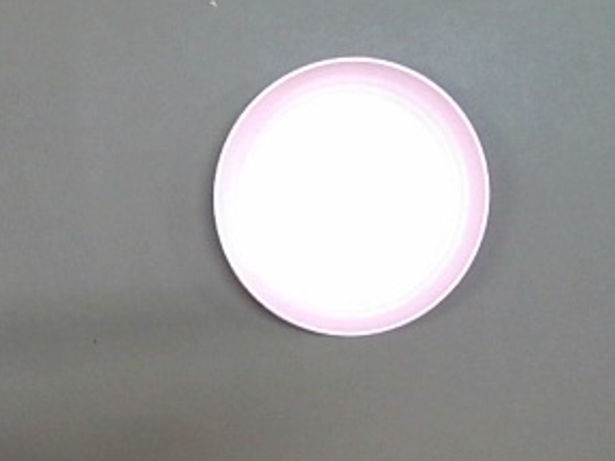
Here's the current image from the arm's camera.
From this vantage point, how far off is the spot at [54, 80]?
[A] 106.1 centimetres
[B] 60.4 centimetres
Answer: B
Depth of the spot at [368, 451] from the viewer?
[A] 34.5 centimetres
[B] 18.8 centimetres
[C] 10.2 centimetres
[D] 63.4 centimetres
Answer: D
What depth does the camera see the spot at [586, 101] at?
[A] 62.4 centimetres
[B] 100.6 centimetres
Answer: A
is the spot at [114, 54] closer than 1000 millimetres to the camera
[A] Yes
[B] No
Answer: A
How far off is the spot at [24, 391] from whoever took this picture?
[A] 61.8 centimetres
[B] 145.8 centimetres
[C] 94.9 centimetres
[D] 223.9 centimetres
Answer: A
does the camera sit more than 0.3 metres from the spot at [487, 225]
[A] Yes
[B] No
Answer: A
